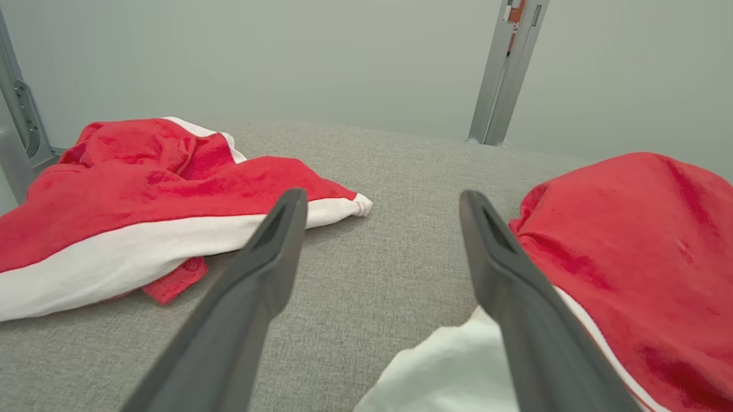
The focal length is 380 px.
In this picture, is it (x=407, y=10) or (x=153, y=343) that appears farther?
(x=407, y=10)

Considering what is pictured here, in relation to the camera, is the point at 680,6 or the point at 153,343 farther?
the point at 680,6

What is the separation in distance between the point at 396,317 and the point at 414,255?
54mm

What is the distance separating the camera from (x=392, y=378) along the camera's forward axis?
0.162m

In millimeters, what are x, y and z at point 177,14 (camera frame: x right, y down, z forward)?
(-354, -359, 685)

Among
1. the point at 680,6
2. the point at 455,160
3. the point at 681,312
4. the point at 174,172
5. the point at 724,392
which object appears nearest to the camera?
the point at 724,392

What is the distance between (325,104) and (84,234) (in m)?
0.589

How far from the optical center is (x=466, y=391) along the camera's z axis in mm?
171

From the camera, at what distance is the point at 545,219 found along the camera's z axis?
9.43 inches

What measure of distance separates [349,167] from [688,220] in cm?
28.2

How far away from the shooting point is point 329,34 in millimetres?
676

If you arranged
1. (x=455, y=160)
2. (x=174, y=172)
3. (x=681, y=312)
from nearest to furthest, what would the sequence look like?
(x=681, y=312) < (x=174, y=172) < (x=455, y=160)

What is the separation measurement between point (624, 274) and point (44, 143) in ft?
3.752

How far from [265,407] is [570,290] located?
0.543 ft

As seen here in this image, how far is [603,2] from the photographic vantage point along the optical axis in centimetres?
59.1

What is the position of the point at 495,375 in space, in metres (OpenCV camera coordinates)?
(0.056, 0.074, 0.169)

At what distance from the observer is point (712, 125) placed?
679mm

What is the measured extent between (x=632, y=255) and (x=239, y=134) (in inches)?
14.80

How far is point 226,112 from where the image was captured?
2.581 ft

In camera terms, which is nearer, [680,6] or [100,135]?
[100,135]

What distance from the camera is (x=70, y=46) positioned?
74.3 cm

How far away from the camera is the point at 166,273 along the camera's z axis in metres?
0.219

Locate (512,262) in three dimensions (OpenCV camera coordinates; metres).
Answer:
(0.030, 0.012, 0.079)
